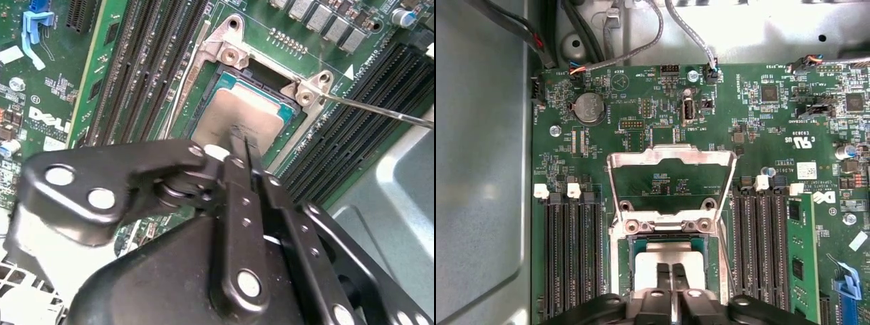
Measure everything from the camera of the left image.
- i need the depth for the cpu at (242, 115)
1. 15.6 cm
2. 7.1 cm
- 1
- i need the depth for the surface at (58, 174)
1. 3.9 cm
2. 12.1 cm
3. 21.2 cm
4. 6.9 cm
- 4
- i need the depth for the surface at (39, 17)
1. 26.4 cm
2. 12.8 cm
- 2
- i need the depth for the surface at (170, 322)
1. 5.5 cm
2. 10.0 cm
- 1
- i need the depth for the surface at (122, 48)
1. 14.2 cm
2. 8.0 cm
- 1
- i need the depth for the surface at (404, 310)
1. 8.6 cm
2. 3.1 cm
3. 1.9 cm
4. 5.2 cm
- 1
